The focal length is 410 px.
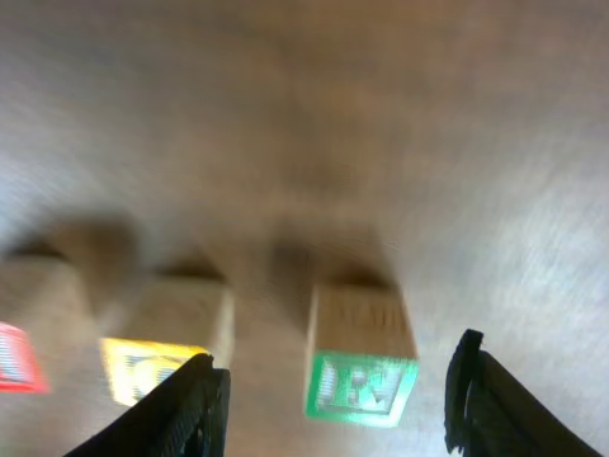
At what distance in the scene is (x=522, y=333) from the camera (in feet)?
0.47

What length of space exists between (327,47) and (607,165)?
8.2 centimetres

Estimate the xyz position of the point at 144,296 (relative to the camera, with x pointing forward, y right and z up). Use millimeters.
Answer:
(125, -48, -20)

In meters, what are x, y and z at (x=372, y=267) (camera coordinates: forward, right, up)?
(0.130, 0.022, -0.012)

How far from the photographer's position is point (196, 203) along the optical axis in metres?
0.12

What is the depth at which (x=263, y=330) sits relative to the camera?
0.479ft

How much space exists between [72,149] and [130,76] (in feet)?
0.09

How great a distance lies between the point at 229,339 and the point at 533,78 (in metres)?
0.12

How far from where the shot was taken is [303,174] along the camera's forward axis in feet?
0.37

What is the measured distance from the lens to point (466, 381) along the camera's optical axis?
81 millimetres

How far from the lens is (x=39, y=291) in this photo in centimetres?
12.4

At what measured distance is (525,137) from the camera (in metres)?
0.11

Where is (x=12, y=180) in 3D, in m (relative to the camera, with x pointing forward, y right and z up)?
(0.118, -0.083, 0.014)

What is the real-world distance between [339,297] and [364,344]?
0.02 meters

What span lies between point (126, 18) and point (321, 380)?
10.3 cm

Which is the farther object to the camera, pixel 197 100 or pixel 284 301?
pixel 284 301

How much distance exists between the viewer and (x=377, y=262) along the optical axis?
0.422ft

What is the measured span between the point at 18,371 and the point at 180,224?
62 millimetres

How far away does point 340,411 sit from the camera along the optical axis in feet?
0.39

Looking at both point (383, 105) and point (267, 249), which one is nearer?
point (383, 105)

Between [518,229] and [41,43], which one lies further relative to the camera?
[518,229]
